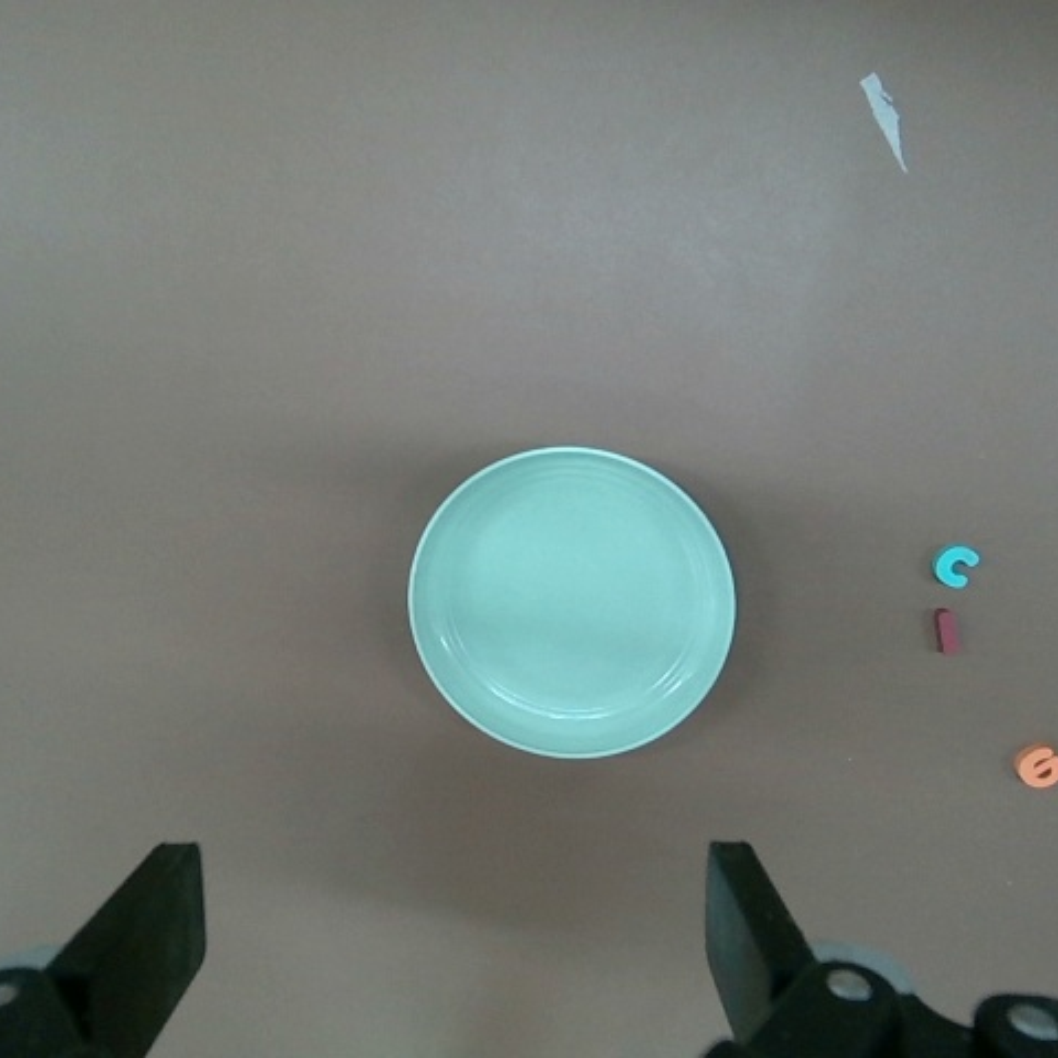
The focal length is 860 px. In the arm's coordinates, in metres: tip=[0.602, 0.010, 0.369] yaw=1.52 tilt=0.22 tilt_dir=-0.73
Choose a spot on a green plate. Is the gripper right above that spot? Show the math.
Green plate: pixel (571, 594)
Where the gripper would land: (579, 485)
Error right in the picture: about -0.004 m
Error up in the picture: about -0.069 m
Picture right, in the arm's axes = (cos(yaw), sin(yaw)) = (cos(1.52), sin(1.52)) = (0.051, 0.999)
Picture up, in the arm's axes = (-sin(yaw), cos(yaw)) = (-0.999, 0.051)
Move = error right * picture right + error up * picture up = -0.004 * (0.051, 0.999) + (-0.069) * (-0.999, 0.051) = (0.069, -0.008) m
New position = tip + move = (0.602, 0.010) + (0.069, -0.008) = (0.671, 0.002) m
Distance to move = sqrt(0.069^2 + (-0.008)^2) = 0.069 m
Lined up (within 0.02 m)? 0.069 >= 0.02, so no
